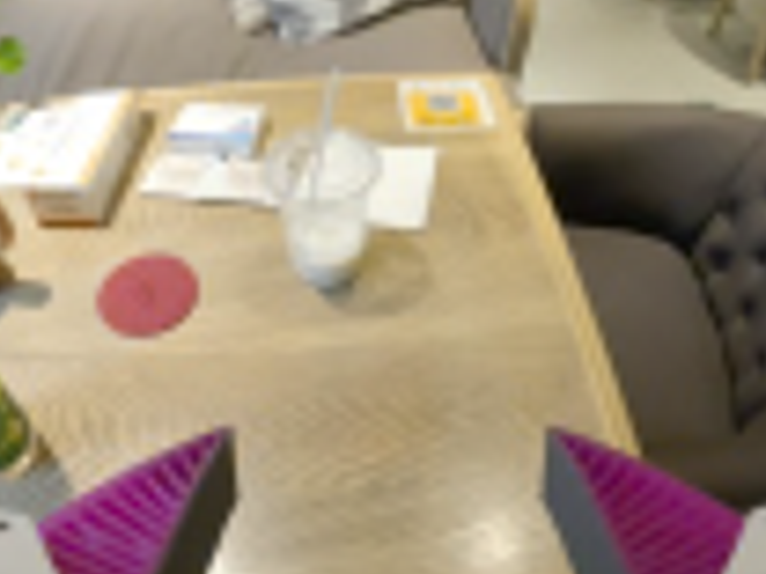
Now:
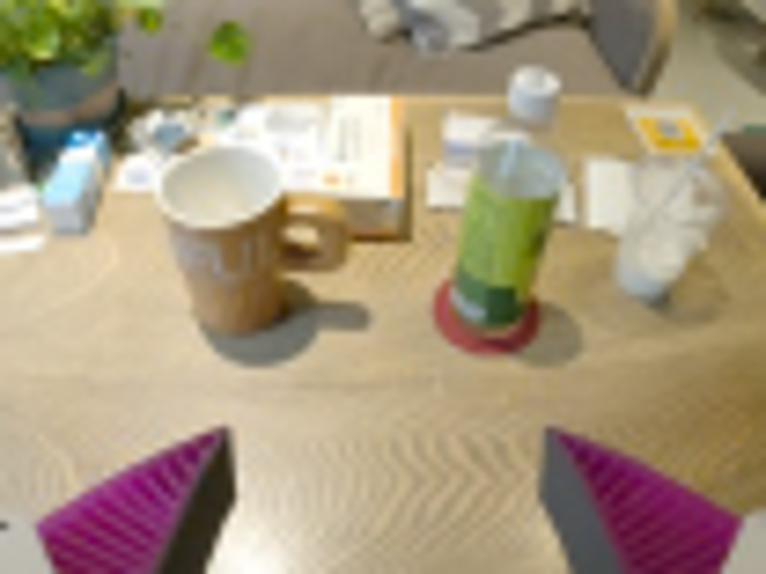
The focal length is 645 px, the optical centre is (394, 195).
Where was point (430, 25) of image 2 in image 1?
[293, 16]
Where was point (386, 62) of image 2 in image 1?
[247, 54]
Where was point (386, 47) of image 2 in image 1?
[252, 40]
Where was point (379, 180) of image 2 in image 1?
[73, 170]
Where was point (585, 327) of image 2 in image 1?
[240, 313]
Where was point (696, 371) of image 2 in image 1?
[352, 367]
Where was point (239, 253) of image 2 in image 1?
out of view
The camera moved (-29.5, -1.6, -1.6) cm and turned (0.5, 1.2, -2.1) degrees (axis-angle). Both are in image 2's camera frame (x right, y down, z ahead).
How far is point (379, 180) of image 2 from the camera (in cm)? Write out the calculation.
In image 1: (73, 170)
Lens distortion: too large to triangulate
Depth ≈ 55.8 cm
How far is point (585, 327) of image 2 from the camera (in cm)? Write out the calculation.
In image 1: (240, 313)
Lens distortion: too large to triangulate
Depth ≈ 51.1 cm
